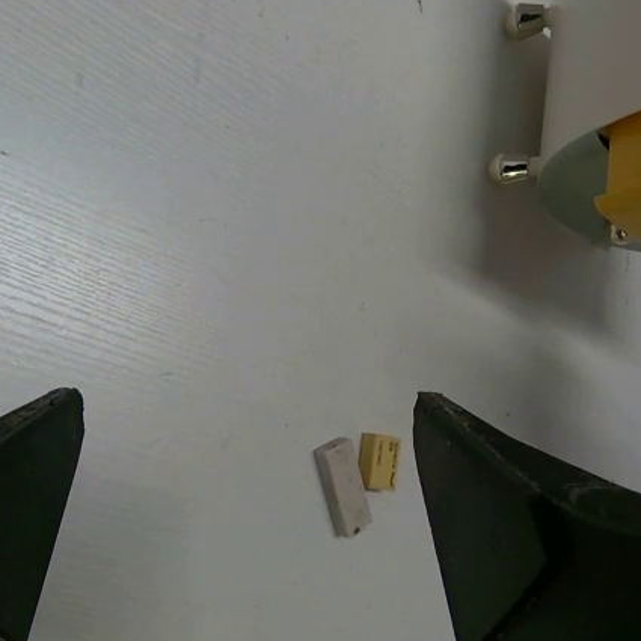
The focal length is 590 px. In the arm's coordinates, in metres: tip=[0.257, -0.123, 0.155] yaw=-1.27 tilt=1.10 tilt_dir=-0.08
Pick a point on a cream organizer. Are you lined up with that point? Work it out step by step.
Cream organizer: at (640, 61)
Where the gripper would land if lowered straight down: (68, 399)
Gap right in the image ≈ 0.276 m
Gap up in the image ≈ 0.191 m
Image right, in the arm's axes = (cos(yaw), sin(yaw)) = (cos(-1.27), sin(-1.27)) = (0.296, -0.955)
Image up, in the arm's axes = (-sin(yaw), cos(yaw)) = (0.955, 0.296)
Move = gap right * image right + gap up * image up = 0.276 * (0.296, -0.955) + 0.191 * (0.955, 0.296) = (0.264, -0.207) m
New position = tip + move = (0.257, -0.123) + (0.264, -0.207) = (0.521, -0.330) m
Distance to move = sqrt(0.264^2 + (-0.207)^2) = 0.335 m
Lined up (within 0.02 m)? 0.335 >= 0.02, so no
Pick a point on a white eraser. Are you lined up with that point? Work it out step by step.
White eraser: at (341, 487)
Where the gripper would land if lowered straight down: (68, 399)
Gap right in the image ≈ 0.151 m
Gap up in the image ≈ -0.051 m
Image right, in the arm's axes = (cos(yaw), sin(yaw)) = (cos(-1.27), sin(-1.27)) = (0.296, -0.955)
Image up, in the arm's axes = (-sin(yaw), cos(yaw)) = (0.955, 0.296)
Move = gap right * image right + gap up * image up = 0.151 * (0.296, -0.955) + (-0.051) * (0.955, 0.296) = (-0.004, -0.159) m
New position = tip + move = (0.257, -0.123) + (-0.004, -0.159) = (0.253, -0.282) m
Distance to move = sqrt((-0.004)^2 + (-0.159)^2) = 0.159 m
Lined up (within 0.02 m)? 0.159 >= 0.02, so no
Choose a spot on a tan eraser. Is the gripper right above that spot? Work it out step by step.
Tan eraser: at (379, 462)
Where the gripper would land if lowered straight down: (68, 399)
Gap right in the image ≈ 0.179 m
Gap up in the image ≈ -0.038 m
Image right, in the arm's axes = (cos(yaw), sin(yaw)) = (cos(-1.27), sin(-1.27)) = (0.296, -0.955)
Image up, in the arm's axes = (-sin(yaw), cos(yaw)) = (0.955, 0.296)
Move = gap right * image right + gap up * image up = 0.179 * (0.296, -0.955) + (-0.038) * (0.955, 0.296) = (0.017, -0.182) m
New position = tip + move = (0.257, -0.123) + (0.017, -0.182) = (0.274, -0.305) m
Distance to move = sqrt(0.017^2 + (-0.182)^2) = 0.183 m
Lined up (within 0.02 m)? 0.183 >= 0.02, so no
